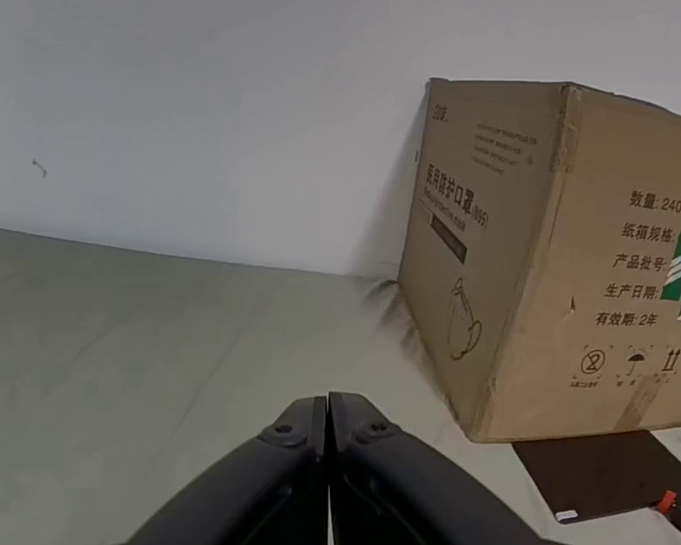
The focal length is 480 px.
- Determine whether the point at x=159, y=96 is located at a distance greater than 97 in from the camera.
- No
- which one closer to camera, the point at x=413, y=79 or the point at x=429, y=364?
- The point at x=429, y=364
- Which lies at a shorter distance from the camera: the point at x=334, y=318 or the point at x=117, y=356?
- The point at x=117, y=356
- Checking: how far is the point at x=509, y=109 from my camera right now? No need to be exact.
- 25 in
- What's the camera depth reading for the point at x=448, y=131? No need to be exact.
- 36 in
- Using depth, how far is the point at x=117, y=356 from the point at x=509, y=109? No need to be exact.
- 27 in
